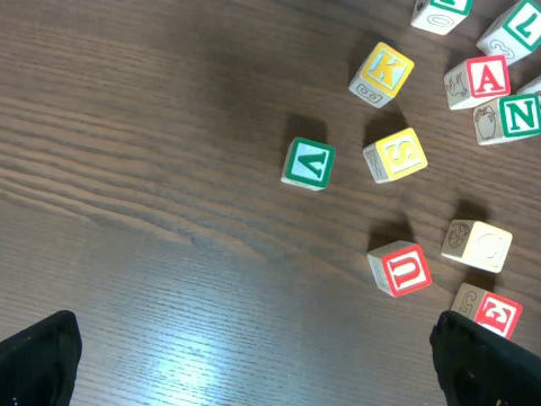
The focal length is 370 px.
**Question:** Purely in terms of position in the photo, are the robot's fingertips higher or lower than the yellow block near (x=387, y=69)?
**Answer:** In the photo, the robot's fingertips appear lower than the yellow block near (x=387, y=69).

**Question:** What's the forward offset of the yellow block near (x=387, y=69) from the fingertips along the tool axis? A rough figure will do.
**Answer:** 206 mm forward.

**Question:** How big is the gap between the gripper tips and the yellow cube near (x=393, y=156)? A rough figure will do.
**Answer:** 204 mm, roughly.

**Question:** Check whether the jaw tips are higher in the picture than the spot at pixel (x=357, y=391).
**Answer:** Yes.

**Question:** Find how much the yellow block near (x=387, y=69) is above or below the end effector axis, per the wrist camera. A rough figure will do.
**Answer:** Move 44 mm up.

